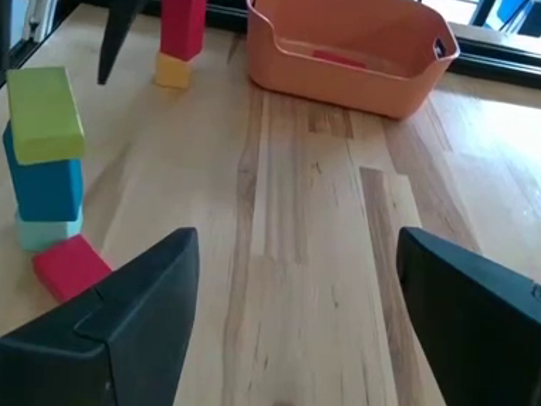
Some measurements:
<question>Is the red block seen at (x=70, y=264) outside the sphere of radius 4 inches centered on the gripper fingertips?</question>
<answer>Yep.</answer>
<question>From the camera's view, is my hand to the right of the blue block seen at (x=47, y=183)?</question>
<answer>Yep.</answer>
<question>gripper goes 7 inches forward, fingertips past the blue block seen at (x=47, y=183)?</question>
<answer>Yep.</answer>
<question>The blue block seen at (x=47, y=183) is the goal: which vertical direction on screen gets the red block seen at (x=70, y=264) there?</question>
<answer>Up.</answer>
